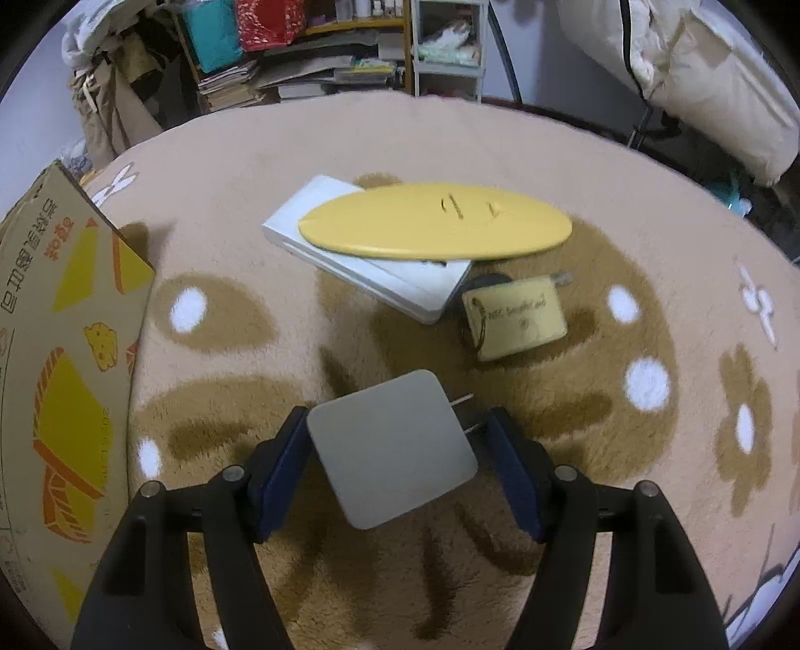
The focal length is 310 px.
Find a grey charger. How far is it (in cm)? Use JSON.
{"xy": [390, 442], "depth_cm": 10.0}
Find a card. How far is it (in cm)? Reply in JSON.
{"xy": [515, 317], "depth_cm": 12.8}
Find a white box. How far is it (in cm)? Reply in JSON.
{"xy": [400, 284], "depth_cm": 13.1}
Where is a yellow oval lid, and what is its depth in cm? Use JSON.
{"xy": [434, 227], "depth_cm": 13.5}
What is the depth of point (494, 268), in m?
0.15
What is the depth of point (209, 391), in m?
0.13
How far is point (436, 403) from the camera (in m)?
0.11
